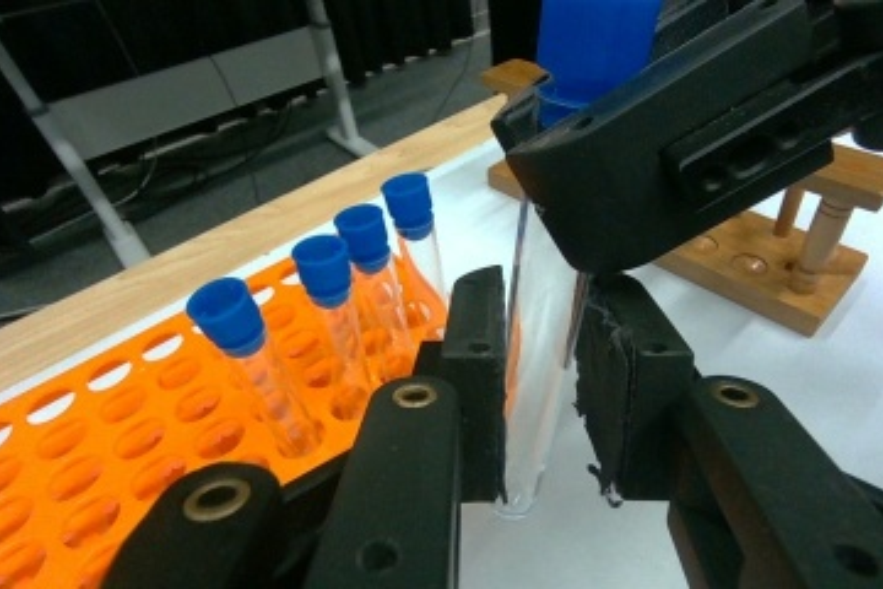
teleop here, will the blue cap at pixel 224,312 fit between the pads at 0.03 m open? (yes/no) Yes
